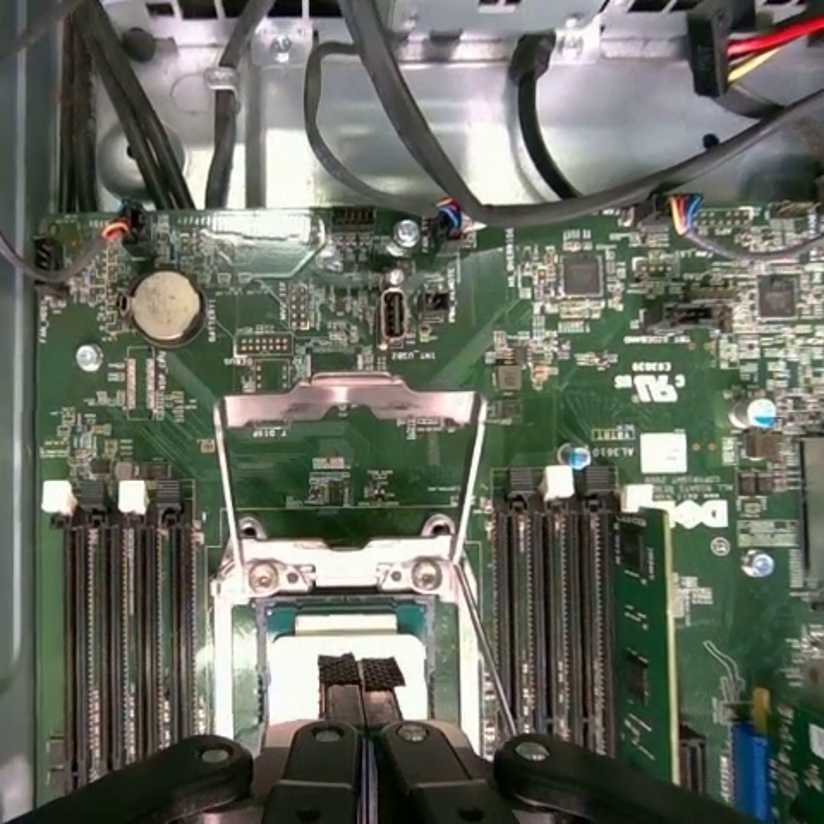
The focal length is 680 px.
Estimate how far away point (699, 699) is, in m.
0.20
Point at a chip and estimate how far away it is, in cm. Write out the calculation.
Position in the image: (775, 287)
Opposite edges: (776, 275), (776, 318)
Apparent span = 318 − 275 = 43 px
Actual span ≈ 1.3 cm
Distance from the camera = focal length × actual span ÷ apparent span = 680 × 1.3 ÷ 43 = 20.6 cm
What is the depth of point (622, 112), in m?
0.22
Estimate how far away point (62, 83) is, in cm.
21.7
